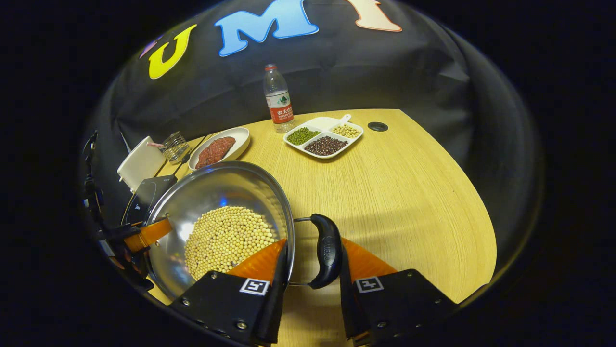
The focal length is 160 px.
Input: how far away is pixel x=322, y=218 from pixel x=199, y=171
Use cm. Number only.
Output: 22.1
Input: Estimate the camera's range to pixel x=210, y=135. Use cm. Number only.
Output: 50.0
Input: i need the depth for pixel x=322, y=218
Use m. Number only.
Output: 0.137
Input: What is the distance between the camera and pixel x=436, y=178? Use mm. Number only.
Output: 208
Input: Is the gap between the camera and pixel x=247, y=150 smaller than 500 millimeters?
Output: Yes
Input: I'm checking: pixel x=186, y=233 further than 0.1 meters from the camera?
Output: Yes
